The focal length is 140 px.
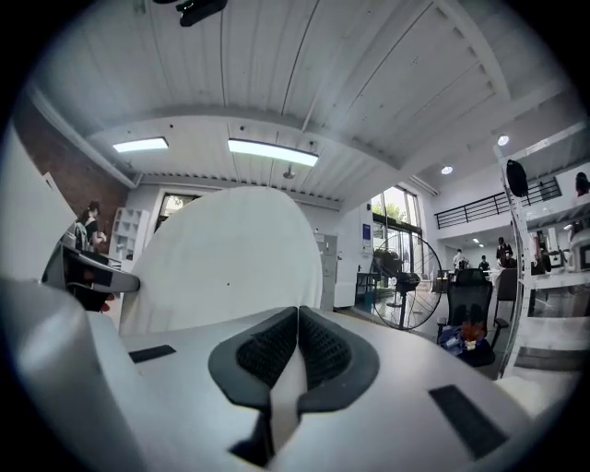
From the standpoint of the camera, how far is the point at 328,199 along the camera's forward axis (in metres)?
3.88

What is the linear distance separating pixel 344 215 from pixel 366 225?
0.89 meters

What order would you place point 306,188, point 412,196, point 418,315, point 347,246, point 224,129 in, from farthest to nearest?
1. point 412,196
2. point 347,246
3. point 306,188
4. point 418,315
5. point 224,129

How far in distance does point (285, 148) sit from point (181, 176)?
3.08m

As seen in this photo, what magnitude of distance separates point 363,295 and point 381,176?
317.5 centimetres

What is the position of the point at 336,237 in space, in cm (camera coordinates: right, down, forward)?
(87.4, 2.2, 334.5)

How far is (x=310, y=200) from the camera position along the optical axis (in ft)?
12.19

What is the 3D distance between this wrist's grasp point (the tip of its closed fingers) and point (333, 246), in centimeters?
327.9

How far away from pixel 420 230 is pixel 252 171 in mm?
7754

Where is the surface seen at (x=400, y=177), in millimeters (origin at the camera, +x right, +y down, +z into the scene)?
(1867, -1100, 2161)

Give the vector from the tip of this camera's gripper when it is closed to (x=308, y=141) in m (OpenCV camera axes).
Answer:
(0.136, -1.557, 1.855)

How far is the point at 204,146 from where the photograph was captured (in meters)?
1.98

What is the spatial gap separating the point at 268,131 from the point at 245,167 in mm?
1115

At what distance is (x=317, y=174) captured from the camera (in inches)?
111.51

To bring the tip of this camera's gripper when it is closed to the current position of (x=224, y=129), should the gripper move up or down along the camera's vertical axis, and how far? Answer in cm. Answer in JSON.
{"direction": "up", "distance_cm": 171.1}

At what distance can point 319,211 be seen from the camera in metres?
3.93

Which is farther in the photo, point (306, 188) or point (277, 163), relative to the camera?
point (306, 188)

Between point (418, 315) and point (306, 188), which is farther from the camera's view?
point (306, 188)

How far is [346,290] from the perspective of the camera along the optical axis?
3.14 m

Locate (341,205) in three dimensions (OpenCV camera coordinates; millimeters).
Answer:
(1222, -927, 3984)

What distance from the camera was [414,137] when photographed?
4.941ft

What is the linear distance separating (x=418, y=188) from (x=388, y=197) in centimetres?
234.7

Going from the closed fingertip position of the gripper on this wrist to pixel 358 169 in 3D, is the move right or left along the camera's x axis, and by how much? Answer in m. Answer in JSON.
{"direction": "right", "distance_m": 1.157}

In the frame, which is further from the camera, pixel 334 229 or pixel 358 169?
pixel 334 229

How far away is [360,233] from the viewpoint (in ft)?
13.74

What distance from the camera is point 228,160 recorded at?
7.967ft

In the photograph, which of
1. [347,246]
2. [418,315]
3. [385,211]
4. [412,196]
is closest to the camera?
[418,315]
